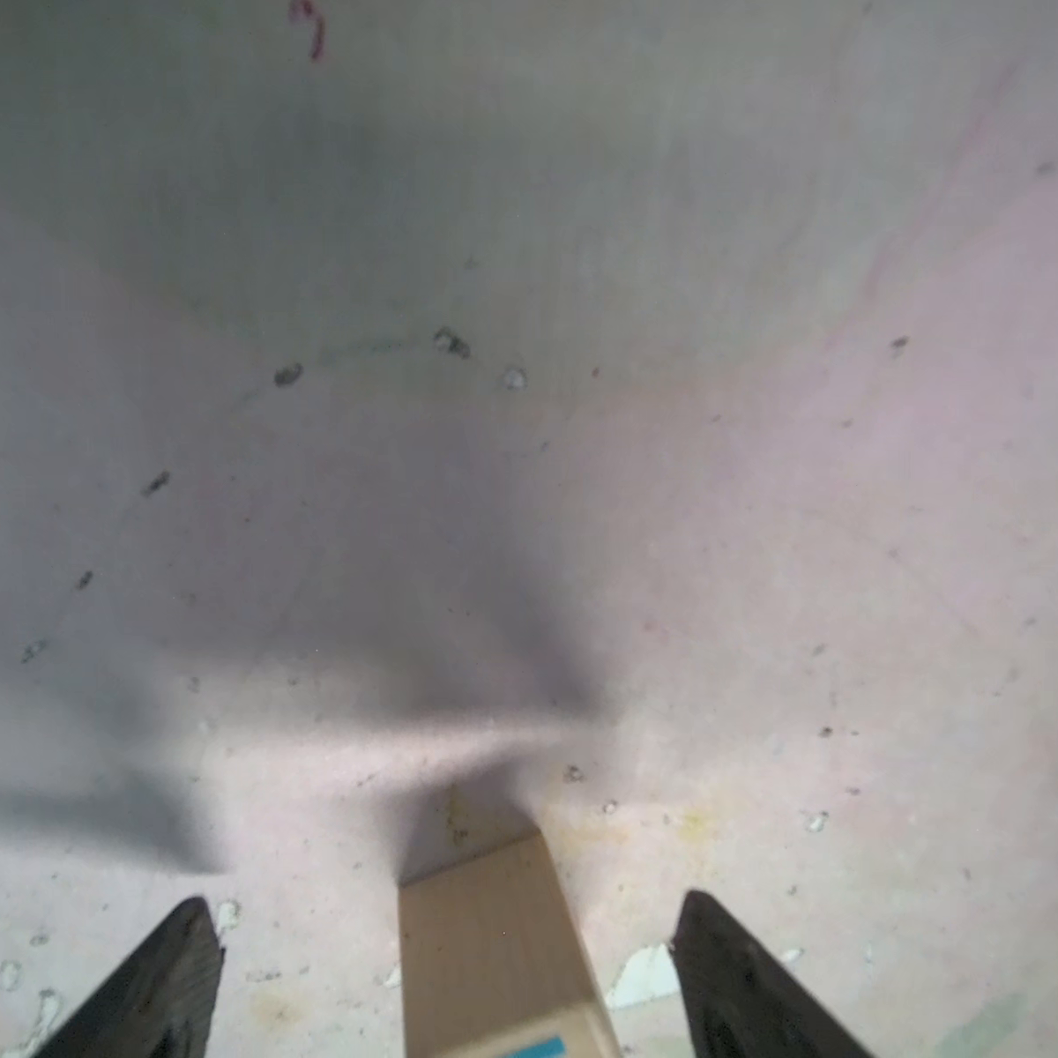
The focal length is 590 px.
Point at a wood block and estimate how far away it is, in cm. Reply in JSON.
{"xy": [501, 989], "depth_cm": 8.8}
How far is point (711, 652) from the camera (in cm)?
9.5
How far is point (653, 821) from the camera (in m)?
0.107
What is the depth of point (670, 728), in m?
0.100
